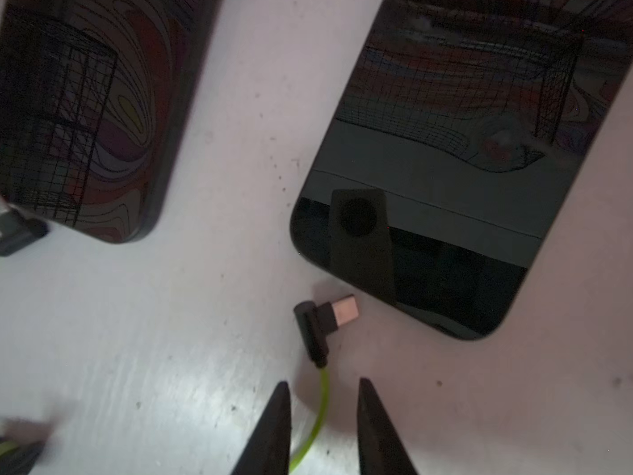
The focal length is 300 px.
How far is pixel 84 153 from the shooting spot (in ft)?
0.349

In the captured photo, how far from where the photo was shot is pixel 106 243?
0.374 ft

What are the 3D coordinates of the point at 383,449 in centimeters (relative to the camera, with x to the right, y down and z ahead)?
(1.6, 4.7, 7.3)

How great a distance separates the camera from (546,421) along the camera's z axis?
0.317 feet

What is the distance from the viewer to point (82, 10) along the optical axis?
103 millimetres

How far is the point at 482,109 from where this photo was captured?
8.9 centimetres

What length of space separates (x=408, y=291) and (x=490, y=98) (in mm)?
61

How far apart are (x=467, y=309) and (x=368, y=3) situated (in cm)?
9.9

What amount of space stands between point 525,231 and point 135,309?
0.441ft

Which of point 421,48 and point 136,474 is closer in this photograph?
point 421,48

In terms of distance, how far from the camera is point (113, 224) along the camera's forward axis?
0.107 m

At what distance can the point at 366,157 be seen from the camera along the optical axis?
96 millimetres

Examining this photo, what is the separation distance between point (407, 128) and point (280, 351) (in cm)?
8.2

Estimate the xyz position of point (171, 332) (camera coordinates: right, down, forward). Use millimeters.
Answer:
(-52, 32, 112)

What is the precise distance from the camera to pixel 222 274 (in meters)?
0.109

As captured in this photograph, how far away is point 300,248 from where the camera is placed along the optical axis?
0.100 m

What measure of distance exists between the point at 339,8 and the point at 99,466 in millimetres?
177

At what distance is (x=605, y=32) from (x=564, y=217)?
51 millimetres

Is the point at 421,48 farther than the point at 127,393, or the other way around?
the point at 127,393

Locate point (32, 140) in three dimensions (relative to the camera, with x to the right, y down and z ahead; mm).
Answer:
(-101, -32, 109)
